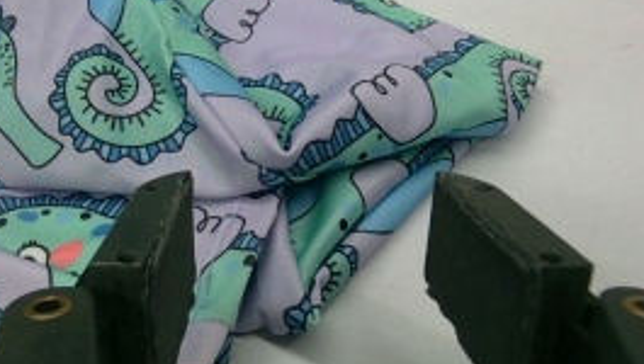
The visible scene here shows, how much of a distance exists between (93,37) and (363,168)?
86 mm

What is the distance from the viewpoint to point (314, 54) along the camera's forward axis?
0.162 m

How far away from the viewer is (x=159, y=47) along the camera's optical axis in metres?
0.144

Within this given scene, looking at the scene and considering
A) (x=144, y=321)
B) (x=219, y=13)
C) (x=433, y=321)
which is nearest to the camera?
(x=144, y=321)

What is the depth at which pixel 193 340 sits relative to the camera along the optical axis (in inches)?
4.32

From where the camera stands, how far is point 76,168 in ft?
0.452

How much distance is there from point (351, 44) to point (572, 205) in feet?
0.256

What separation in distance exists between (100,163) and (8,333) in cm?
8.7

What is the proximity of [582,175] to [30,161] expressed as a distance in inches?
6.11

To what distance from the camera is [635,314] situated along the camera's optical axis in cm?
6.8

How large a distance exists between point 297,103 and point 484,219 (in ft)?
0.251

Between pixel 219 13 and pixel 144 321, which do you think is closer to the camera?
pixel 144 321

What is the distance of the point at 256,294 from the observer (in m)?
0.123

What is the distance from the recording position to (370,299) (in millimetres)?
135

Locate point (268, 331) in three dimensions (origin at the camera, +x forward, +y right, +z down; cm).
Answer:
(13.0, -1.3, 3.7)

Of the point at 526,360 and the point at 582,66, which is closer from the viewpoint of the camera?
the point at 526,360

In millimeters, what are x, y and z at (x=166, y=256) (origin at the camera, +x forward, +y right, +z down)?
(75, -23, 11)

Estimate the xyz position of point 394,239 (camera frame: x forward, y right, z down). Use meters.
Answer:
(0.147, 0.019, 0.016)

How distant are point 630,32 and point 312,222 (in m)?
0.143

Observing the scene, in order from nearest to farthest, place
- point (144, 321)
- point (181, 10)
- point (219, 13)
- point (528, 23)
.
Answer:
point (144, 321) < point (181, 10) < point (219, 13) < point (528, 23)

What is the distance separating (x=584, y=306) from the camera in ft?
0.240

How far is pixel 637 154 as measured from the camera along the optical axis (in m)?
0.163

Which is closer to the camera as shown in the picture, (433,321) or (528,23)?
(433,321)
